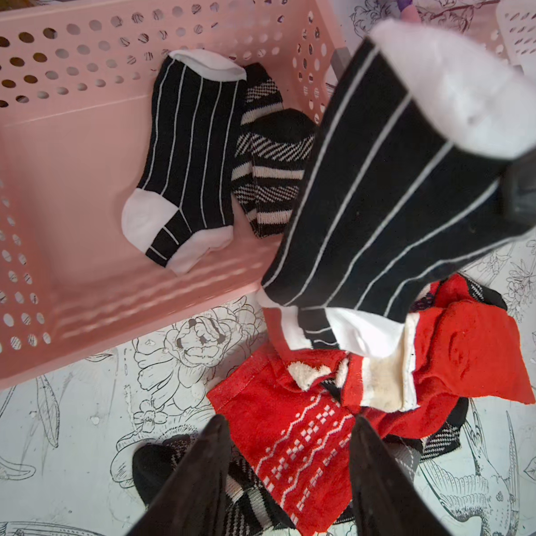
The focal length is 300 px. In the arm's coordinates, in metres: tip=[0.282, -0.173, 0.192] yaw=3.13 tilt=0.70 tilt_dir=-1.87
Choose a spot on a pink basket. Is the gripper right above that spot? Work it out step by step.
Pink basket: pixel (33, 82)
Where the gripper would land: (247, 369)
Gap right in the image: about -0.171 m
Gap up in the image: about 0.208 m
Image right, in the arm's axes = (cos(yaw), sin(yaw)) = (cos(3.13), sin(3.13)) = (-1.000, 0.012)
Image up, in the arm's axes = (-sin(yaw), cos(yaw)) = (-0.012, -1.000)
Move = gap right * image right + gap up * image up = -0.171 * (-1.000, 0.012) + 0.208 * (-0.012, -1.000) = (0.169, -0.210) m
New position = tip + move = (0.282, -0.173) + (0.169, -0.210) = (0.451, -0.383) m
Length of the move = sqrt(0.169^2 + (-0.210)^2) = 0.270 m
Lined up (within 0.02 m)? 0.270 >= 0.02, so no
